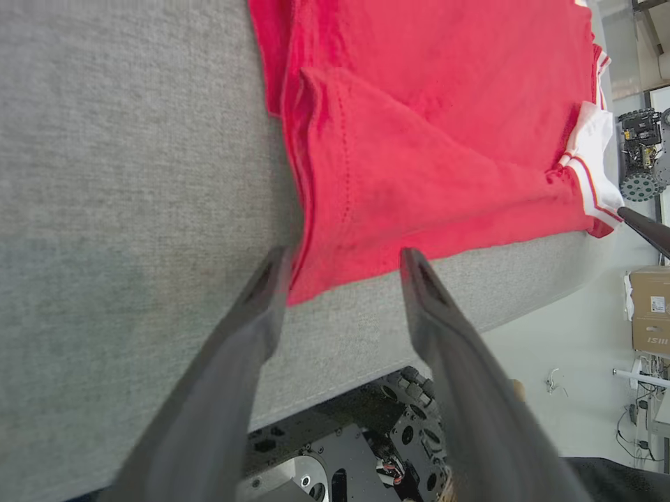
the spot at (28, 187) depth estimate:
8.1cm
farther from camera (the spot at (159, 228) vs the spot at (504, 113)):
The spot at (504, 113)
the spot at (659, 113) range from camera:
202.7cm
depth at the spot at (638, 298):
211.5cm
the spot at (85, 479) depth (from camera):
10.4cm
lens-to-spot at (410, 272) distance:
9.6cm
